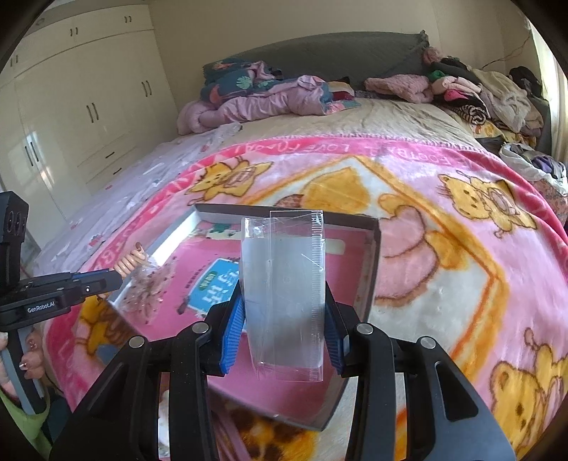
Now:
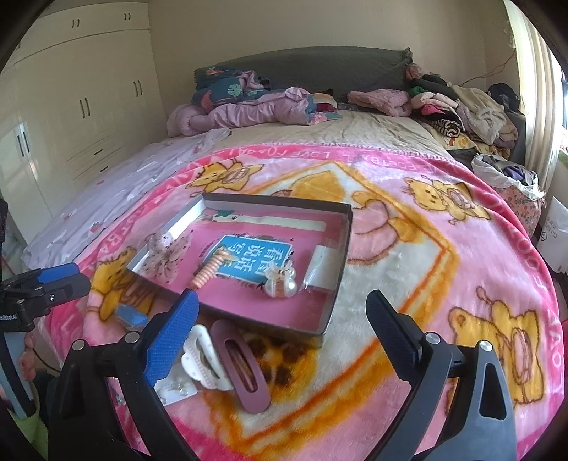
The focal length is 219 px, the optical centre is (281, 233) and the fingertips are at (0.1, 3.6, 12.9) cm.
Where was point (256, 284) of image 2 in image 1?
[249, 334]
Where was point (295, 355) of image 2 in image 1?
[289, 434]
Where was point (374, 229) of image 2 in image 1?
[407, 250]
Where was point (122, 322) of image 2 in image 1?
[101, 363]
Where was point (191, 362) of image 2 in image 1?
[166, 429]
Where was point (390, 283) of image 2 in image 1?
[427, 334]
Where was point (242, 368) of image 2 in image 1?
[223, 442]
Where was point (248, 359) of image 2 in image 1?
[229, 433]
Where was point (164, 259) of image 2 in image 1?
[146, 291]
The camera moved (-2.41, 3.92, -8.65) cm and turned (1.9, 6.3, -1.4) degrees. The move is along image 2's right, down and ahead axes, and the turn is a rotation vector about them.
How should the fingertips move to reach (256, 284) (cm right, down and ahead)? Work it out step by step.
Match in image 1: (249, 334)
Lens distortion: too large to triangulate
Depth by eye ≈ 27.9 cm
Right of the camera ≈ -3.3 cm
Down from the camera ≈ 6.8 cm
Offset = (right, down, depth) - fingertips = (-3.3, 6.8, 27.9) - (0.1, 3.6, 12.9) = (-3.4, 3.2, 15.0) cm
Would the fingertips close on that exact spot? no
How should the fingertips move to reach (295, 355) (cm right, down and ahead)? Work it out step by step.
Match in image 1: (289, 434)
Lens distortion: too large to triangulate
Depth by eye ≈ 20.1 cm
Right of the camera ≈ 1.4 cm
Down from the camera ≈ 12.6 cm
Offset = (right, down, depth) - fingertips = (1.4, 12.6, 20.1) - (0.1, 3.6, 12.9) = (1.3, 9.0, 7.2) cm
Would the fingertips close on that exact spot? no
